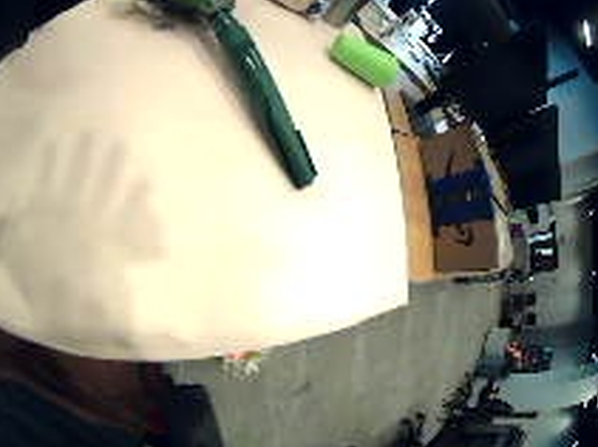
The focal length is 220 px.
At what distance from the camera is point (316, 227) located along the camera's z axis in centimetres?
29.7

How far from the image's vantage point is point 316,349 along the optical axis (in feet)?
4.096

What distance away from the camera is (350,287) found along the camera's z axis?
31.7 cm

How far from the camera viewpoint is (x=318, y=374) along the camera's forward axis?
1.251 metres

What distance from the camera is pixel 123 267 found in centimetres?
15.7

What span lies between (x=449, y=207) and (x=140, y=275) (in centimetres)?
73.4

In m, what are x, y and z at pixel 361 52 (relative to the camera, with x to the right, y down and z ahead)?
(0.149, -0.368, 0.392)

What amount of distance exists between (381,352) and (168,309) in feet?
6.217

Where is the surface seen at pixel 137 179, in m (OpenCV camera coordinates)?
(-0.157, -0.043, 0.176)

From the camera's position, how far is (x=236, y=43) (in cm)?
22.2

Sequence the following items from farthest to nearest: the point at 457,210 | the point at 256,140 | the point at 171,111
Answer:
the point at 457,210 → the point at 256,140 → the point at 171,111

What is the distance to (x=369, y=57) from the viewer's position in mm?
402

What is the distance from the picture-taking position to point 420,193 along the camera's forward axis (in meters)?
0.614

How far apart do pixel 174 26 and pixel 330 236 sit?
0.399 m

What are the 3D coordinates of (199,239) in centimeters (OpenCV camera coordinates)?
(-9.9, 1.6, 20.6)

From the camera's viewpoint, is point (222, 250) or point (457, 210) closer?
point (222, 250)

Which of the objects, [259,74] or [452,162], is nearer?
[259,74]

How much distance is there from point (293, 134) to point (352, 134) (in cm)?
18.1

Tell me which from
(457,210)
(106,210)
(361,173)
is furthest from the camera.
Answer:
(457,210)

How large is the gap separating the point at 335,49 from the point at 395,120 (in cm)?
33.1

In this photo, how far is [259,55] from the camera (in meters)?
0.237

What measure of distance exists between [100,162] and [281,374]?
1337mm

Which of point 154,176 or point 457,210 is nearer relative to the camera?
point 154,176
